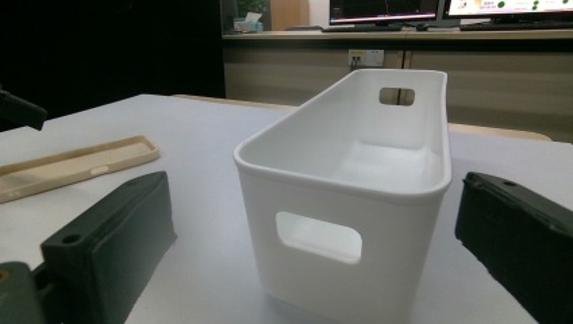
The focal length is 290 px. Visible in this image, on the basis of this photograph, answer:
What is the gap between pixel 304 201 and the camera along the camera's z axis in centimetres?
13.1

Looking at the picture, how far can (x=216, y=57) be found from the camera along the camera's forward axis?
1423mm

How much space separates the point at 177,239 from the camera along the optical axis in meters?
0.237

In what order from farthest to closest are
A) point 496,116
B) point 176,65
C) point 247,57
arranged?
point 247,57 > point 176,65 > point 496,116

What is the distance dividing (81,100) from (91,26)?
34.2cm

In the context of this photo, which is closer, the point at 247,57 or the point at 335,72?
the point at 335,72

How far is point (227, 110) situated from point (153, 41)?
122.0cm

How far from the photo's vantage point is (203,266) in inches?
8.16

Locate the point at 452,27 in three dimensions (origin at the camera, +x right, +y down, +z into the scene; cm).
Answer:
(84.2, -67.8, 147.9)

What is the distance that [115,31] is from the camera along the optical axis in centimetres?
142.9

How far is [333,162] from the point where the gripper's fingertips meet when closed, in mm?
208

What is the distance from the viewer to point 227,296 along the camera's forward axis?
0.605ft

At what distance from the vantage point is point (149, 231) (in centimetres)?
7.5

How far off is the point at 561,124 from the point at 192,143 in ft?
4.986

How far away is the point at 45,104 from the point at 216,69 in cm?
74.1

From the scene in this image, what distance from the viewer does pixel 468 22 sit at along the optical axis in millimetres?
1465

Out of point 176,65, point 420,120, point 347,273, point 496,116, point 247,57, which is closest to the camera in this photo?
point 347,273

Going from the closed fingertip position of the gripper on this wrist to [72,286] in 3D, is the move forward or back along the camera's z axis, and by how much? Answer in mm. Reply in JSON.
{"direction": "back", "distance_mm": 56}

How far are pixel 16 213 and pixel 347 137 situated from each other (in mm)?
346

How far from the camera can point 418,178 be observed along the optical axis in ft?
1.001

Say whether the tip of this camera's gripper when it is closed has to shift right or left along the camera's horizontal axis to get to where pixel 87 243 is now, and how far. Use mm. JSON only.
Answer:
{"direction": "left", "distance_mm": 47}

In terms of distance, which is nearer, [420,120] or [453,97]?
[420,120]

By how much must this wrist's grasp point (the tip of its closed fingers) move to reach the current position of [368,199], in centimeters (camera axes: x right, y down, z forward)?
(2.3, 0.8, 0.3)

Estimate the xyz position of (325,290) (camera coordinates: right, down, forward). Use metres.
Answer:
(0.020, 0.069, 0.154)

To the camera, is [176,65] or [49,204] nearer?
[49,204]

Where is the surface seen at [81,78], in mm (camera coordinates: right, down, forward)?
(-936, -377, 1335)

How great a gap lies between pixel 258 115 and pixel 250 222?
0.380 metres
